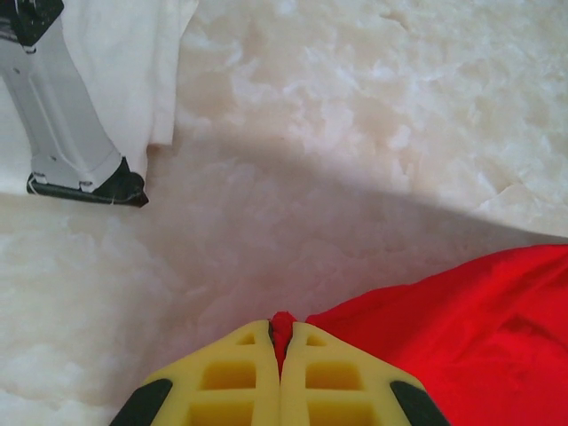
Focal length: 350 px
(1) Which sits closer to the camera, the point at 185,111 or the white t-shirt at 133,62, in this frame? Reply in plain English.
Solution: Of the point at 185,111 and the white t-shirt at 133,62, nearest the camera position is the white t-shirt at 133,62.
(2) Less than 14 centimeters between the lens and the point at 307,161? Answer yes or no.
Solution: No
(3) Quick one: the point at 62,386 or the point at 422,103, which is farther out from the camera? Reply in plain English.
Solution: Comparing the point at 422,103 with the point at 62,386, the object at greater depth is the point at 422,103.
(4) Which one is less deep in the scene, the point at 214,357 or the point at 240,132? Reply in plain English.
Solution: When the point at 214,357 and the point at 240,132 are compared by distance to the camera, the closer is the point at 214,357.
(5) The point at 180,336 is how far from the camera in centimeters? Reply in plain English.
Solution: The distance between the camera and the point at 180,336 comes out to 22.3 centimeters.
